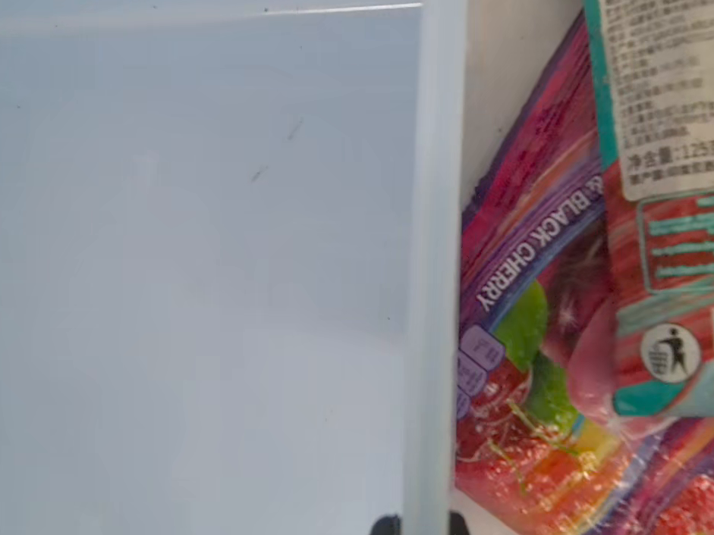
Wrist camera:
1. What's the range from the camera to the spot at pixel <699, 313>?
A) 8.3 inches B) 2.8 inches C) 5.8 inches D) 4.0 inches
D
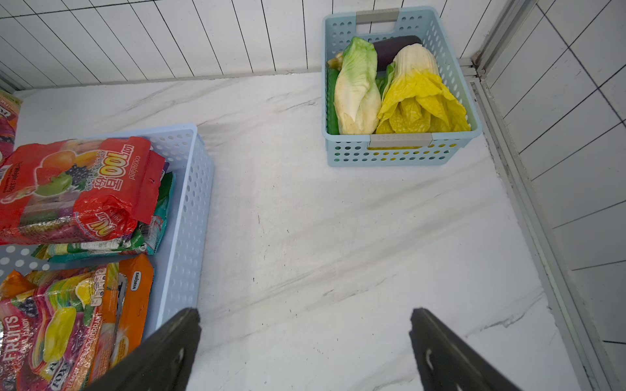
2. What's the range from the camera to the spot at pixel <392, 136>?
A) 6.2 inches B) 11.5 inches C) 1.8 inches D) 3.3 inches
B
